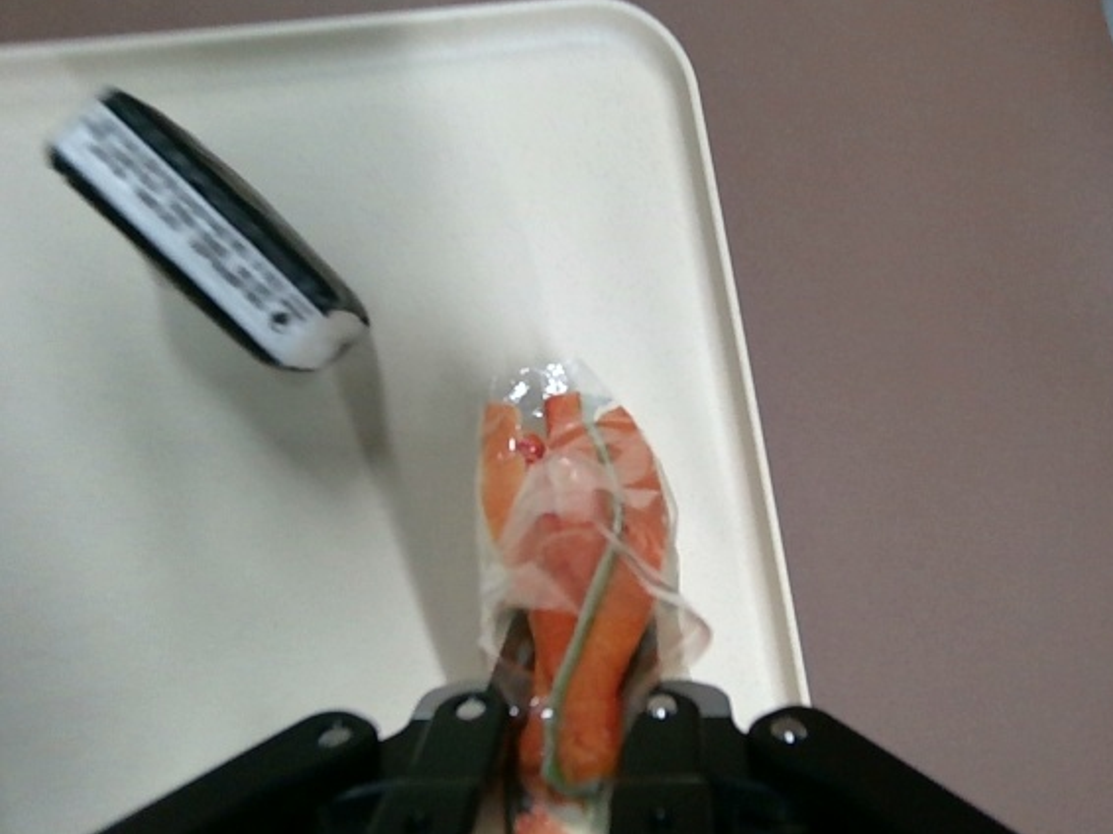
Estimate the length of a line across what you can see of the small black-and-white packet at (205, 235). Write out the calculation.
Real span: about 3.0 cm
Opposite edges: (168, 276), (250, 189)
Apparent span = sqrt((250 - 168)^2 + (276 - 189)^2) = 120 px
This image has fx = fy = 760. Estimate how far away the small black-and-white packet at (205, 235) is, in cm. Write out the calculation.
Distance from the camera = focal length * real span / apparent span = 760 * 3.0 / 120 = 19.0 cm
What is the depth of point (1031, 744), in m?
0.301
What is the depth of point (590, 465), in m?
0.162
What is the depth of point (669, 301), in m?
0.265
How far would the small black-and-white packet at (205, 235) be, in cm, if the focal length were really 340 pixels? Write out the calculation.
Distance from the camera = focal length * real span / apparent span = 340 * 3.0 / 120 = 8.5 cm
